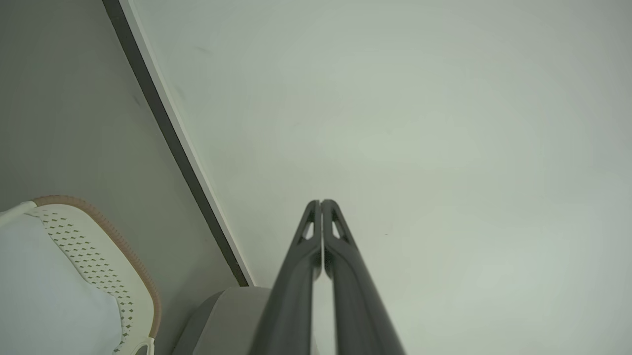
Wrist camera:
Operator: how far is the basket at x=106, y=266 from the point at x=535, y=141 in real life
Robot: Roughly 97.3 cm.
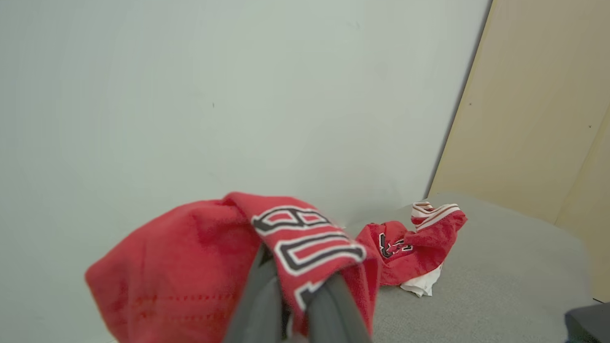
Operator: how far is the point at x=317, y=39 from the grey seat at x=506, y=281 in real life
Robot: Roughly 69.8 cm.
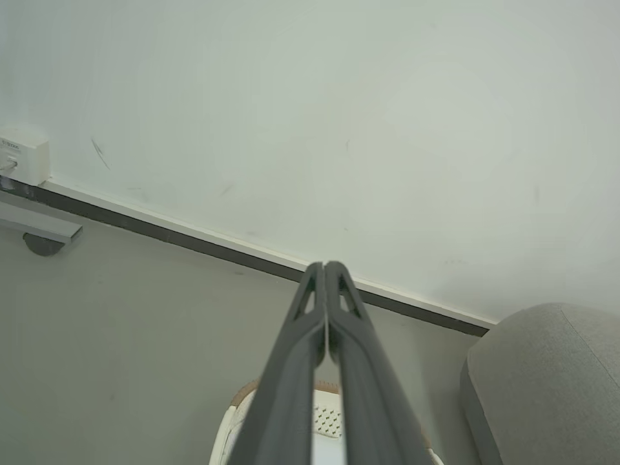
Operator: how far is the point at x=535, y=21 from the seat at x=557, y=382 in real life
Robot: Roughly 58.7 cm.
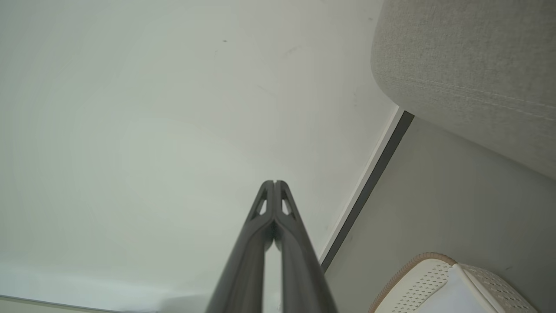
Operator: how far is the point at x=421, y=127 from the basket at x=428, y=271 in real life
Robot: Roughly 41.8 cm.
